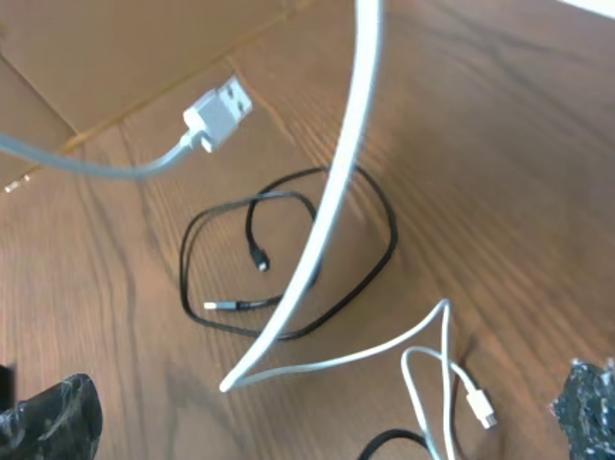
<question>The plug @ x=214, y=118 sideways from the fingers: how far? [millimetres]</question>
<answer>Left 34 millimeters.</answer>
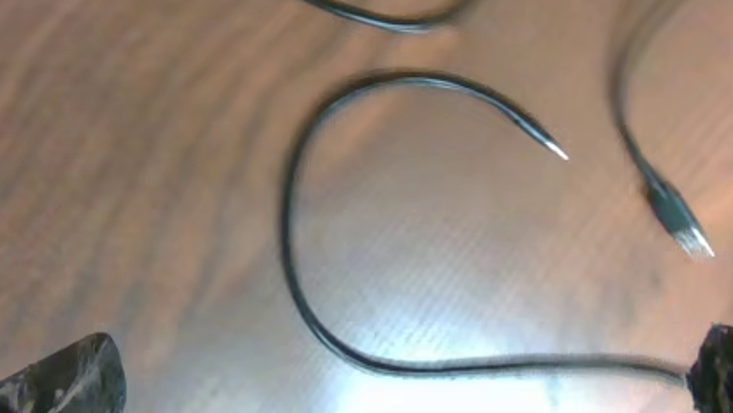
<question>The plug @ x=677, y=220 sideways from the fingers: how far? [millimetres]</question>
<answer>Right 150 millimeters.</answer>
